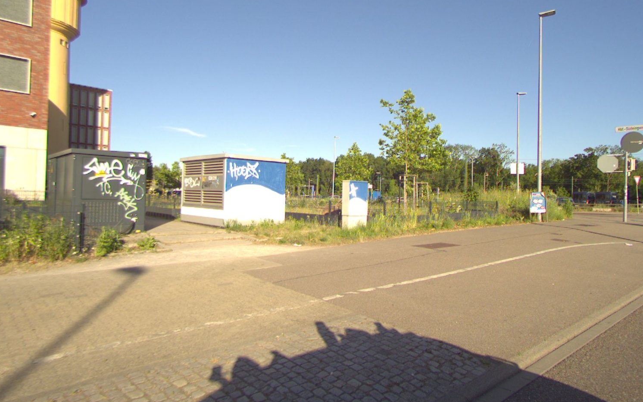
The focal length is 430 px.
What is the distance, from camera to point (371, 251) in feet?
29.2

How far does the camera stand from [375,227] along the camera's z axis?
12162mm

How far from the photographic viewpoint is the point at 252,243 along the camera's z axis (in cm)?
987

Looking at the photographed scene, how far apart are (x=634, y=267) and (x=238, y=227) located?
881cm

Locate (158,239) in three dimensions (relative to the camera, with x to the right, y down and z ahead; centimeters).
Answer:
(-353, 79, 939)

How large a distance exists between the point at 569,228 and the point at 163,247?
12346mm

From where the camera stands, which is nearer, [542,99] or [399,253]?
[399,253]

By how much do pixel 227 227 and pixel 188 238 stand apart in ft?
5.14

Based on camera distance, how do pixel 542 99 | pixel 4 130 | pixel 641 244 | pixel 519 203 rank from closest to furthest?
pixel 641 244, pixel 542 99, pixel 4 130, pixel 519 203

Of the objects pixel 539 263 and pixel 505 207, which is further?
pixel 505 207

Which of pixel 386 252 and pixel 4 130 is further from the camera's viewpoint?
pixel 4 130

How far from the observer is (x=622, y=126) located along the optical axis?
489 inches

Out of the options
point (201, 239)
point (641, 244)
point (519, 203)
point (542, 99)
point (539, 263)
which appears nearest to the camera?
point (539, 263)

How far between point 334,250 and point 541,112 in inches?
534

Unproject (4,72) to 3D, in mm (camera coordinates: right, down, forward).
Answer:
(-14237, -5548, 19354)

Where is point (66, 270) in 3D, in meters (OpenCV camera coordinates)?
(-3.94, 1.03, 6.70)

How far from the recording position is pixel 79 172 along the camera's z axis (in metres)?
9.22

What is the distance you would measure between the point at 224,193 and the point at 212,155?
1226 millimetres

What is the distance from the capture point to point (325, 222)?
12513mm

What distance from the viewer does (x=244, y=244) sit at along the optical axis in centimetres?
985

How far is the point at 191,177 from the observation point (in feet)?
42.9

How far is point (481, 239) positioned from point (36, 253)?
953 centimetres

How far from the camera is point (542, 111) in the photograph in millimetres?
17962
